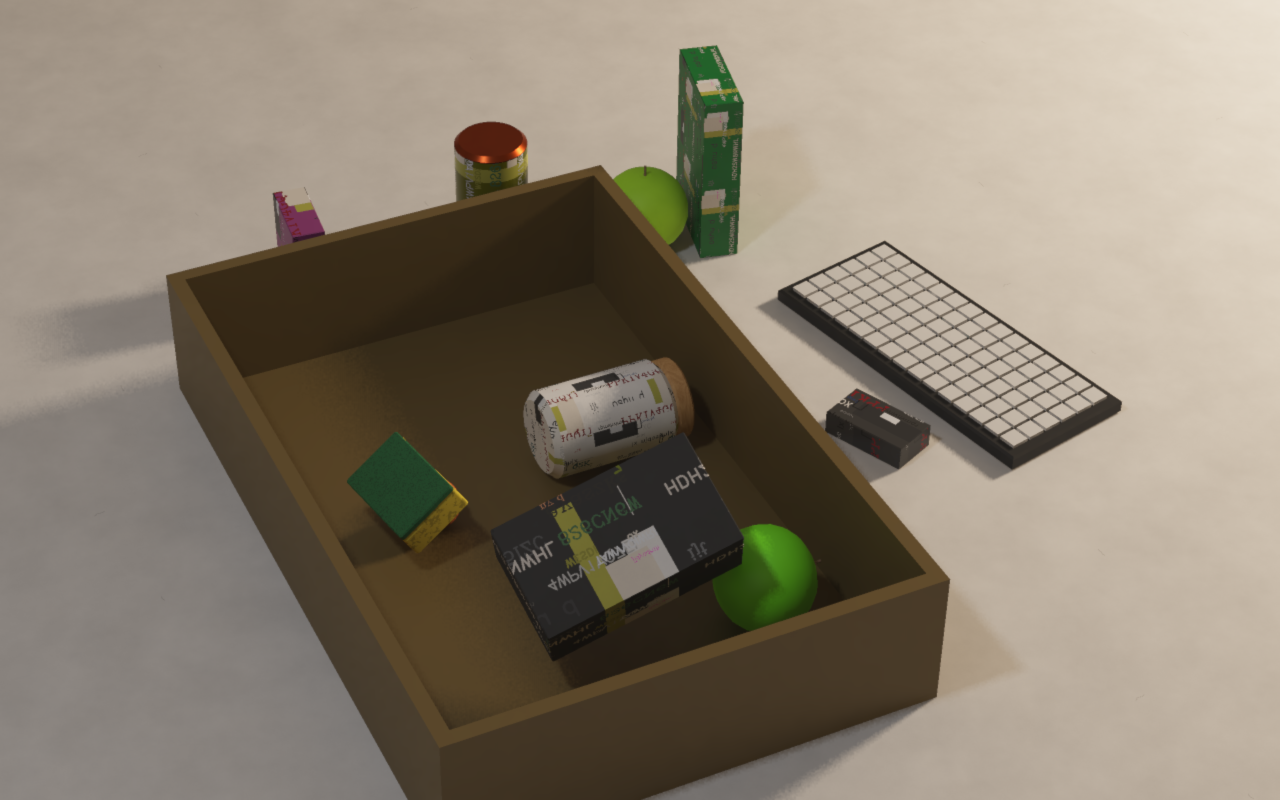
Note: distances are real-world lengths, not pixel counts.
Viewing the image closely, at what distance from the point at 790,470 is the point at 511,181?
1.419 ft

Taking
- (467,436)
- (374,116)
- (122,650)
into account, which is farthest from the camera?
(374,116)

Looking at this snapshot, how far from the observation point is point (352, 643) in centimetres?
193.3

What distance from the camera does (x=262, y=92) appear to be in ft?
8.706

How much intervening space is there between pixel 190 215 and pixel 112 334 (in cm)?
19.2

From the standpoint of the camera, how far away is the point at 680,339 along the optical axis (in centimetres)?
224.3

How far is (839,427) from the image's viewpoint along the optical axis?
2225mm

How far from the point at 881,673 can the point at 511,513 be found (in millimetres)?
364

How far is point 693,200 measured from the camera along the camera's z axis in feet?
7.980

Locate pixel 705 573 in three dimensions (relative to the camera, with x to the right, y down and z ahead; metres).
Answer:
(0.049, 0.129, 1.966)

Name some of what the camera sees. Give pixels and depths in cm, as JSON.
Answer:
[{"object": "keyboard", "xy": [950, 353], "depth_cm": 230.0}, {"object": "box", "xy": [618, 546], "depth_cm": 193.1}]

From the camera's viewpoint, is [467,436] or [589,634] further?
[467,436]

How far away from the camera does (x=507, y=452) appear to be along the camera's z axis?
7.248 feet

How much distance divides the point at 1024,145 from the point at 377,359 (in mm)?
705

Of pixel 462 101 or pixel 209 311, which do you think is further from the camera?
pixel 462 101

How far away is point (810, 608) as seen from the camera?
2024mm

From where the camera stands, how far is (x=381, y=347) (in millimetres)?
2320

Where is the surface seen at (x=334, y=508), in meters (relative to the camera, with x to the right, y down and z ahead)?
(-0.249, 0.088, 2.150)
